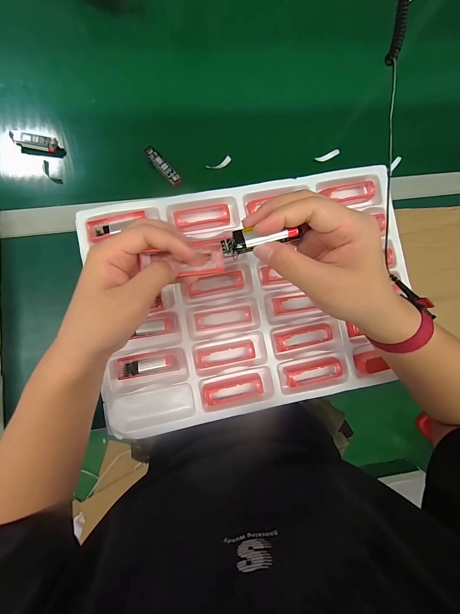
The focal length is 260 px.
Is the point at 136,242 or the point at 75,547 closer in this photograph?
the point at 136,242

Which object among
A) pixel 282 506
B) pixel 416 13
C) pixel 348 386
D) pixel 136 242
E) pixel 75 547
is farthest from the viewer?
pixel 416 13

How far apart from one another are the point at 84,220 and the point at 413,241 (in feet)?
1.765

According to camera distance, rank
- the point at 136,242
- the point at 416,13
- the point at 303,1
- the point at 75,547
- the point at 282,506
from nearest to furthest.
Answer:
1. the point at 136,242
2. the point at 75,547
3. the point at 282,506
4. the point at 303,1
5. the point at 416,13

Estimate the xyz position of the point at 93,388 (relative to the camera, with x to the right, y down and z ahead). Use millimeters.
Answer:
(-139, 83, 263)

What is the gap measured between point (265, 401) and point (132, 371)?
0.185 metres

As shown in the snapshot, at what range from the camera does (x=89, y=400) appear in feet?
0.884

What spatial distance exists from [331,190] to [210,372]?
0.317m

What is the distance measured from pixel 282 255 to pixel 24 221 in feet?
1.342

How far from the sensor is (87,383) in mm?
248

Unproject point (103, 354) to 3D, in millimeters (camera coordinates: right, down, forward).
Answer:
(-112, 42, 228)

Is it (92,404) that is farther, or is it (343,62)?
(343,62)

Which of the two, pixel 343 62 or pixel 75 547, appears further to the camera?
pixel 343 62

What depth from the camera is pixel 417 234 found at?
0.461m

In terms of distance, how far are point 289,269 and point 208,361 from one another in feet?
0.629

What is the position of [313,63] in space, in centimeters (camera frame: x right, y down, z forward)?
(15.2, -44.2, 47.0)

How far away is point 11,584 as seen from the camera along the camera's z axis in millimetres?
202

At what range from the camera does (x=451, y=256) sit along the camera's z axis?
450 millimetres

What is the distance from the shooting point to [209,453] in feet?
1.202

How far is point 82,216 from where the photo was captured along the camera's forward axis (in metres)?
0.349

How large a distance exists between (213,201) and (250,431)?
13.51 inches

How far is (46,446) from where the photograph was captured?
249mm

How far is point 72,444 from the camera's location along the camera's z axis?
27.4 centimetres
